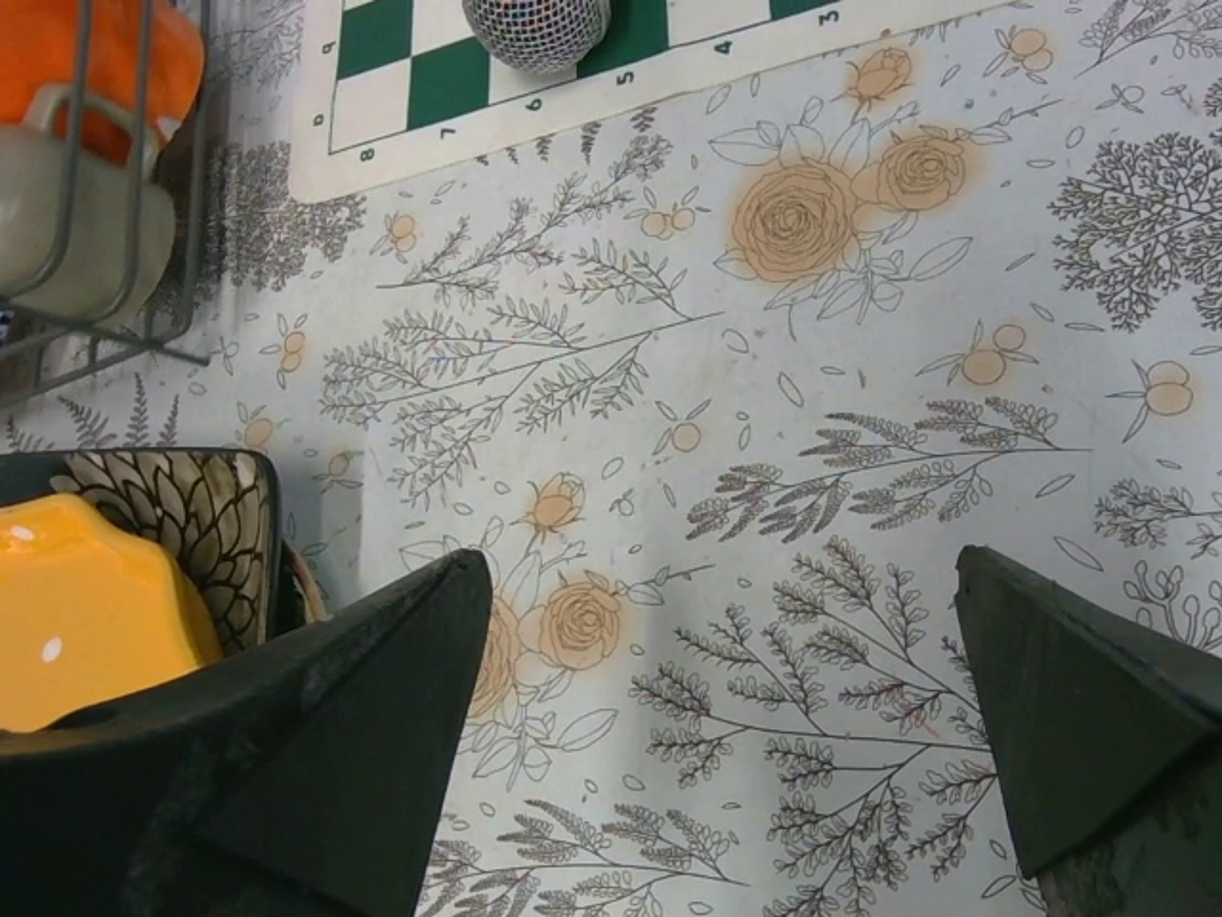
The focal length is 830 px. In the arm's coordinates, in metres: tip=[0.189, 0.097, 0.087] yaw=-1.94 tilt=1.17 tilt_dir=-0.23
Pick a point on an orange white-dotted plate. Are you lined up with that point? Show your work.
Orange white-dotted plate: pixel (58, 612)
Spot straight below the gripper: (820, 614)
Offset right in the image ≈ -0.240 m
Offset up in the image ≈ 0.005 m
Image right, in the arm's axes = (cos(yaw), sin(yaw)) = (cos(-1.94), sin(-1.94)) = (-0.361, -0.933)
Image up, in the arm's axes = (-sin(yaw), cos(yaw)) = (0.933, -0.361)
Move = offset right * image right + offset up * image up = -0.240 * (-0.361, -0.933) + 0.005 * (0.933, -0.361) = (0.091, 0.222) m
New position = tip + move = (0.189, 0.097) + (0.091, 0.222) = (0.280, 0.319) m
Distance to move = sqrt(0.091^2 + 0.222^2) = 0.240 m
Lined up (within 0.02 m)? 0.240 >= 0.02, so no
